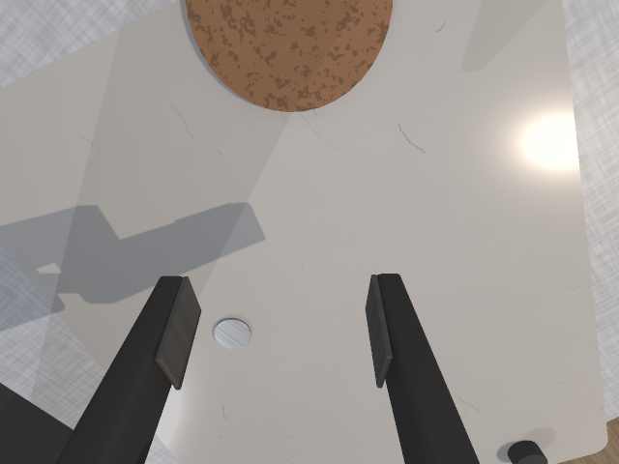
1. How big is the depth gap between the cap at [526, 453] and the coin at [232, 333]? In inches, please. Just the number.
1.4
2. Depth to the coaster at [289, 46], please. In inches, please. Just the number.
6.2
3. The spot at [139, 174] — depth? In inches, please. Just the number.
7.2
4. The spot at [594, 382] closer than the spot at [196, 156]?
no
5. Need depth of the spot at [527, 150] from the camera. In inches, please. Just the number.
7.2
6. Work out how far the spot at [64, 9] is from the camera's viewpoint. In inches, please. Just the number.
6.1
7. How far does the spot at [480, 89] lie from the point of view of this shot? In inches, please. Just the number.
6.7
